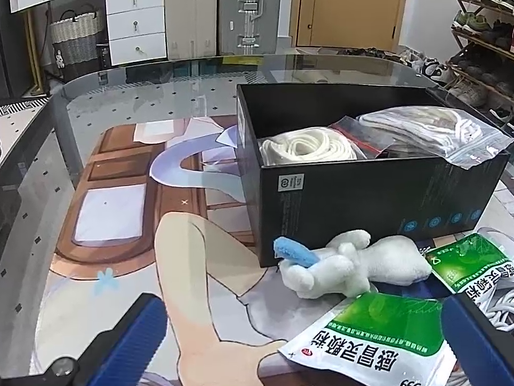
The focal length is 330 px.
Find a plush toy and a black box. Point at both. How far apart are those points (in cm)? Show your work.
Plush toy: pixel (349, 263), depth ≈ 16.5 cm
Black box: pixel (423, 198), depth ≈ 19.3 cm
Gap across the image ≈ 6.1 cm
Depth gap = 19.3 - 16.5 = 2.8 cm
Distance = √(gap across the image² + depth gap²) = √(6.1² + 2.8²) = 6.7 cm
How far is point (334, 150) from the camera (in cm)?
22.2
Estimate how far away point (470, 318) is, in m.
0.091
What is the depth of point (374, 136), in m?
0.230
